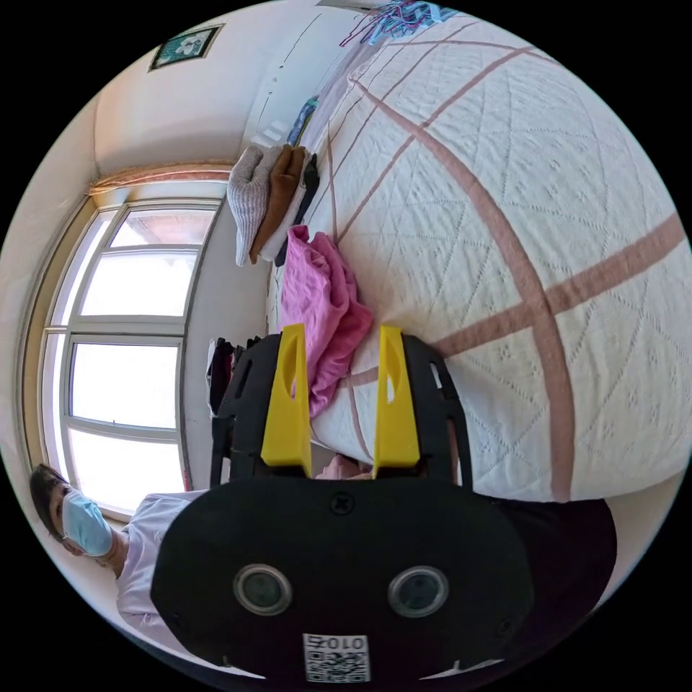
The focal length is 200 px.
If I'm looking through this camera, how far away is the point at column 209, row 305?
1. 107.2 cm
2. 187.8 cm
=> 1
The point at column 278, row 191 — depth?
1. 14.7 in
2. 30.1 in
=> 1
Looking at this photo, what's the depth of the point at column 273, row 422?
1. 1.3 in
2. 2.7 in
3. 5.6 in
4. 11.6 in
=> 2
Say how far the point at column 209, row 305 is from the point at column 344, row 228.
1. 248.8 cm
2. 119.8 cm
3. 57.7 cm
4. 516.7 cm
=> 2
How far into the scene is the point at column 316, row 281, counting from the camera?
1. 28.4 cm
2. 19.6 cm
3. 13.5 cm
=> 2
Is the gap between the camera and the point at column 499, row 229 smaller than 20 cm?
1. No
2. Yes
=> 2
